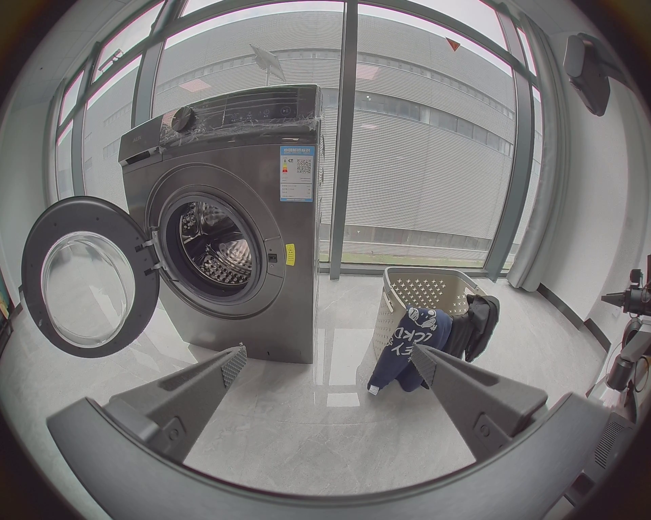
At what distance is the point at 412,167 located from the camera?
99.6cm

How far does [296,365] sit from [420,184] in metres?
1.27

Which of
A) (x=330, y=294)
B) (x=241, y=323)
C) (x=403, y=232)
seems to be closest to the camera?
(x=241, y=323)

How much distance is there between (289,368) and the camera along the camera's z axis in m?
0.61

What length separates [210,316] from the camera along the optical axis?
1.668 ft

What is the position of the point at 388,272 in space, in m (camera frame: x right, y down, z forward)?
(0.236, 0.049, 0.636)

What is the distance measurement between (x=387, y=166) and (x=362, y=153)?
18.1 centimetres

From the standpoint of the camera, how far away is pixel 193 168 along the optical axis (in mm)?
312

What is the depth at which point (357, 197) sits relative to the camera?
3.609 ft

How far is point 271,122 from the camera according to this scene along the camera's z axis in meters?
0.27

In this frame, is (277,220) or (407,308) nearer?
(277,220)

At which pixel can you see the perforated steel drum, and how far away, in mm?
(213, 247), 532 mm

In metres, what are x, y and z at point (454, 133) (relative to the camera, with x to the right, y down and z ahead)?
(0.885, -0.862, 0.868)

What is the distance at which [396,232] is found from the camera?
1207 mm

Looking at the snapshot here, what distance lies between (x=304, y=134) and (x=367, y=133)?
0.88 m

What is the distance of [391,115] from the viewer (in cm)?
85.3

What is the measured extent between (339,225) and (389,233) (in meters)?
0.42
